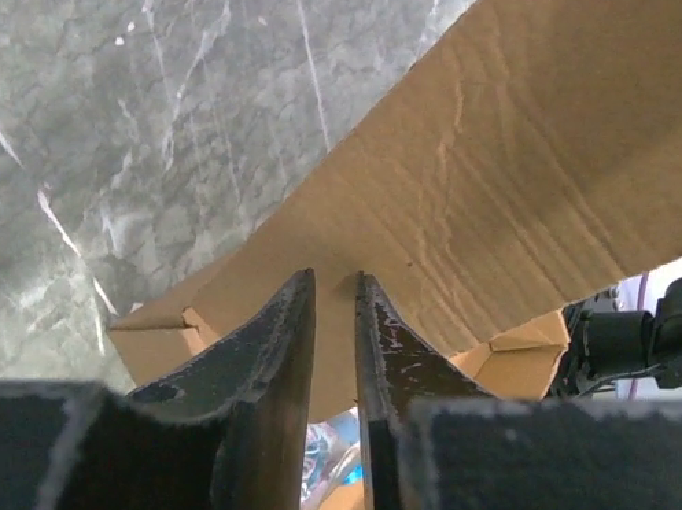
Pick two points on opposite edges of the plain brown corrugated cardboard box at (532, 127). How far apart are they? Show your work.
Actual span ≈ 6.0 cm
Edge pixels: (464, 15), (623, 275)
Span in pixels = sqrt((623 - 464)^2 + (275 - 15)^2) = 305 px
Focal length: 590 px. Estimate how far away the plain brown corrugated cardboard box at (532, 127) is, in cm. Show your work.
Depth = focal length * actual span / span in pixels = 590 * 6.0 / 305 = 11.6 cm
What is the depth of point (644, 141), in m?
0.10
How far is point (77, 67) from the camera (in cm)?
25.2
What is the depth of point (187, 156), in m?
0.28
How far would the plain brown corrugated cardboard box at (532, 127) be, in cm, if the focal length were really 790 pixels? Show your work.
Depth = focal length * actual span / span in pixels = 790 * 6.0 / 305 = 15.5 cm
